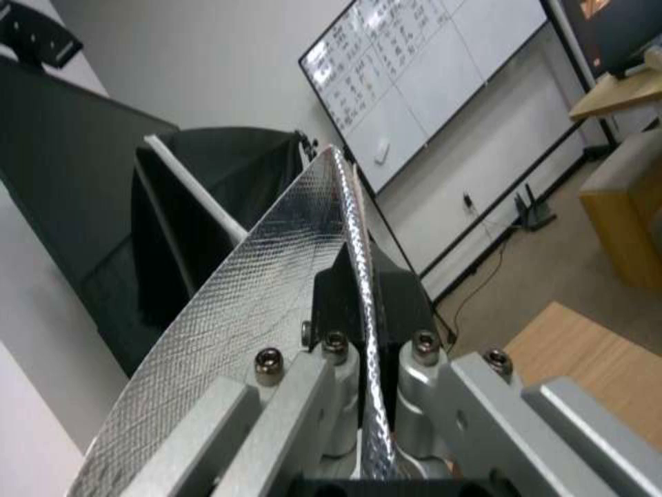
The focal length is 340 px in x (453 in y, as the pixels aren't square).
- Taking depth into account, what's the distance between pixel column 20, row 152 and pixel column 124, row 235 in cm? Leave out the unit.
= 22.7
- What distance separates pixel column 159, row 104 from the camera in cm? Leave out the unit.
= 254.2
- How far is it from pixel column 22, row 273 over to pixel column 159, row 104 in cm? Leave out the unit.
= 209.4
